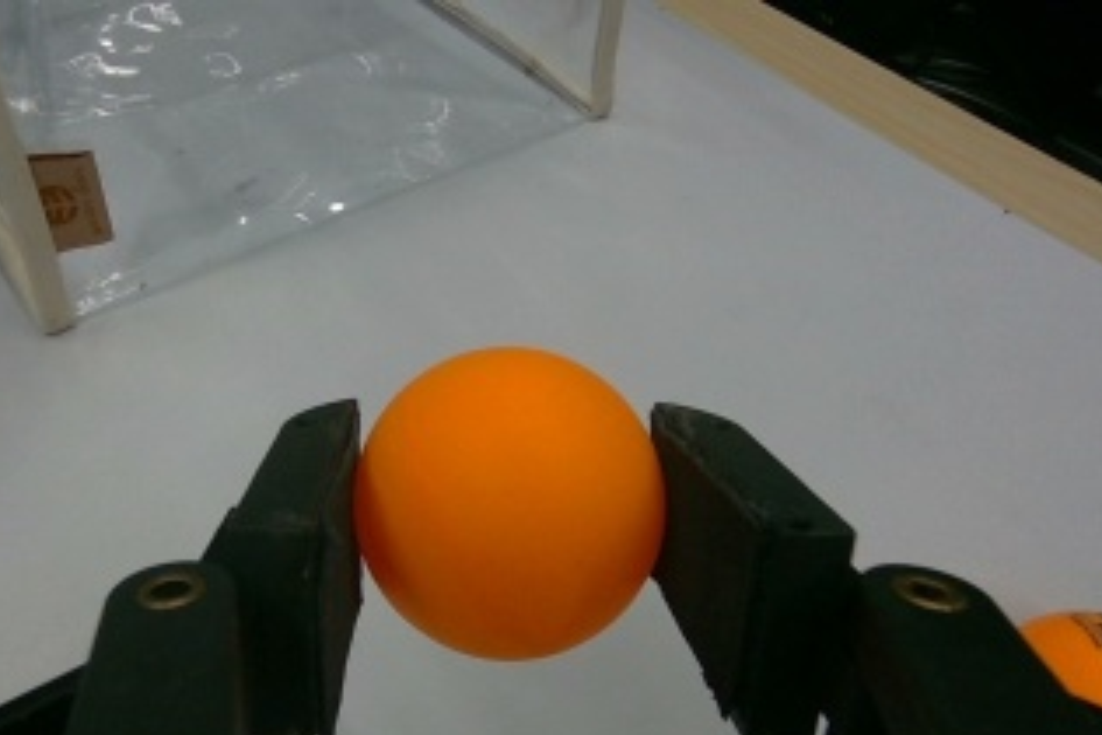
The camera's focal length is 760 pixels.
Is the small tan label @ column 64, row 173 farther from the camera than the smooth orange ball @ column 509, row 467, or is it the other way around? the small tan label
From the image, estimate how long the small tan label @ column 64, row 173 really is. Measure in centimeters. about 2.9 cm
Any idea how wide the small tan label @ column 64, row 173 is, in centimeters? about 1.7 cm
